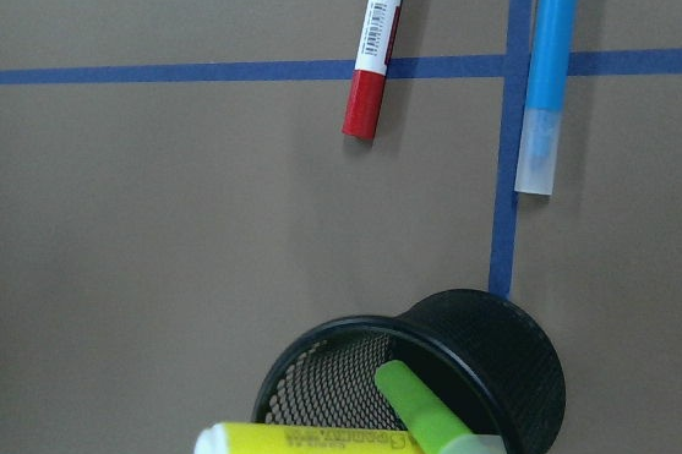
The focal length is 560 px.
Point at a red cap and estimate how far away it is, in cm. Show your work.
Location: (365, 104)
Endpoints: (357, 136), (370, 71)
Apparent size = √((370 - 357)² + (136 - 71)²) = 66 px
True size ≈ 3.1 cm
Depth = focal length · true size / apparent size = 560 · 3.1 / 66 = 26.3 cm
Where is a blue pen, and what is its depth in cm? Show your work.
Location: (557, 10)
Endpoints: (533, 44), (569, 48)
Apparent size = √((569 - 533)² + (48 - 44)²) = 36 px
True size ≈ 1.5 cm
Depth = focal length · true size / apparent size = 560 · 1.5 / 36 = 23.3 cm
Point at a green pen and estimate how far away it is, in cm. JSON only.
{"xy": [421, 406], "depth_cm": 18.8}
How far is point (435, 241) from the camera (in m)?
0.26
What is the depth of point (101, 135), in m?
0.35
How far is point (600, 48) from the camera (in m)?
0.23
